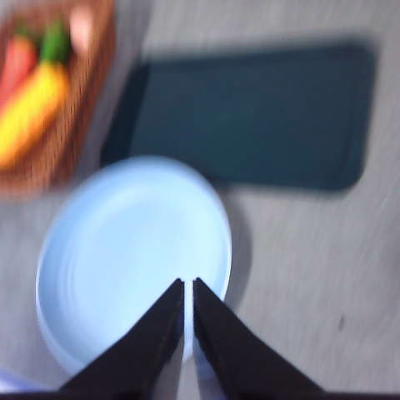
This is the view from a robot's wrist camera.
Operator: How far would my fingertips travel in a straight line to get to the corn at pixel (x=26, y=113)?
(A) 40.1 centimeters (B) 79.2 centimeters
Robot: (A) 40.1 centimeters
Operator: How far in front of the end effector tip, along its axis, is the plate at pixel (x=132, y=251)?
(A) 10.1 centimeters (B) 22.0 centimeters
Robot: (B) 22.0 centimeters
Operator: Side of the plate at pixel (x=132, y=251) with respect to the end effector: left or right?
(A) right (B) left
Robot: (B) left
